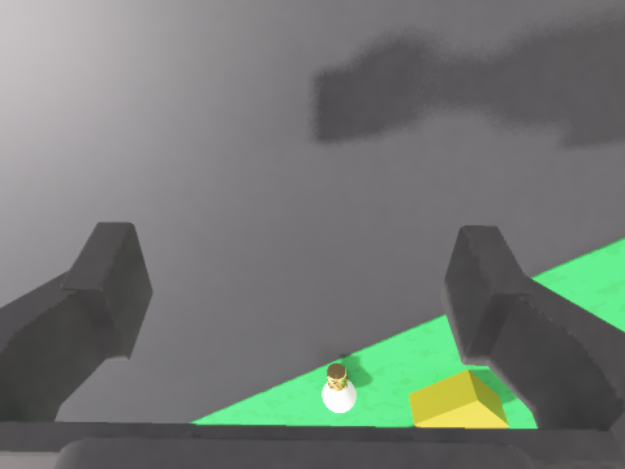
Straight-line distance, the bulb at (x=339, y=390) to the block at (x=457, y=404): 0.070 m.
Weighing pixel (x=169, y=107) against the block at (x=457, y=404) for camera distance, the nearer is pixel (x=169, y=107).
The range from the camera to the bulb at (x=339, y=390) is 0.262 m.
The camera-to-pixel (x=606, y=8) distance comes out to 0.148 m.
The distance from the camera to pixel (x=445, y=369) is 0.275 m.
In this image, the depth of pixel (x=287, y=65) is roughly 0.158 m.
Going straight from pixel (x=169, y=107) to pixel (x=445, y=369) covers 0.217 m.
